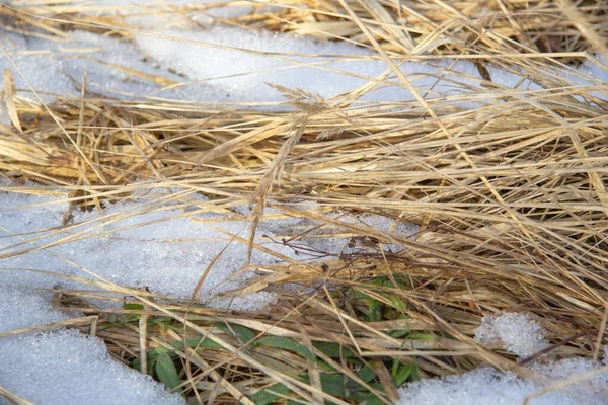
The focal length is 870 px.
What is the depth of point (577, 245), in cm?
79.0
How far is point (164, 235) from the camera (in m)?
0.865
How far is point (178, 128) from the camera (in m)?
0.971
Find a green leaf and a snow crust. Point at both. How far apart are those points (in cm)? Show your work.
Green leaf: at (287, 345), depth ≈ 74.8 cm
Snow crust: at (513, 333), depth ≈ 74.4 cm
Offset across the image ≈ 19.3 cm
Depth offset = 74.8 - 74.4 = 0.4 cm
Straight-line distance = √(offset across the image² + depth offset²) = √(19.3² + 0.4²) = 19.3 cm
